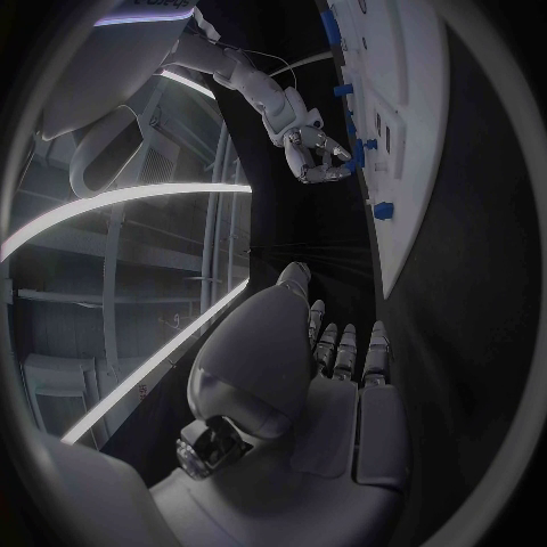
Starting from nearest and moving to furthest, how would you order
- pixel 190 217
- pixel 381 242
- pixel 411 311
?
pixel 411 311
pixel 381 242
pixel 190 217

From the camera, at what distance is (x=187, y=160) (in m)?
2.29

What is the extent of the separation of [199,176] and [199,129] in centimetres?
82.4

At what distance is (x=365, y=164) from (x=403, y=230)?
20.9 cm

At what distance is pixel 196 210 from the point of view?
2.37 metres

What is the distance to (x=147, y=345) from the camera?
66.83 inches

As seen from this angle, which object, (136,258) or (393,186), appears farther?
(136,258)

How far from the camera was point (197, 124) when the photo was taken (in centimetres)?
232.2

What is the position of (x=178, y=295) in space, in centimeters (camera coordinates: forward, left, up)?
(210.4, 148.2, -25.7)

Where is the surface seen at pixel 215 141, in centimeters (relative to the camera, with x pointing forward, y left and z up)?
(275.5, 128.5, 227.0)

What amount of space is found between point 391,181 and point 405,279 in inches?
3.04

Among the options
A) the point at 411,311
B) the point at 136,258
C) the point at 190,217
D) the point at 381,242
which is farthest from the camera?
the point at 190,217

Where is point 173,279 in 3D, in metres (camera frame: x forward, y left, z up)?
(2.040, 1.518, -0.062)

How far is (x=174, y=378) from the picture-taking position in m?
0.71

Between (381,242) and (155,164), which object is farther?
(155,164)

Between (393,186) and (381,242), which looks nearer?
(393,186)

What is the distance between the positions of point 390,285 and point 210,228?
8.356 ft

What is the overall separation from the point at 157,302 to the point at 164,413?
1.74 metres

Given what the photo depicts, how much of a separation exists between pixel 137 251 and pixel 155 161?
122.6 centimetres

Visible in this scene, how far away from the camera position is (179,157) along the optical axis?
7.004 ft

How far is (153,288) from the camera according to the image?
1.76 meters

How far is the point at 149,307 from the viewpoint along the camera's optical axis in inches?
69.18

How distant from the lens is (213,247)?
7.873ft
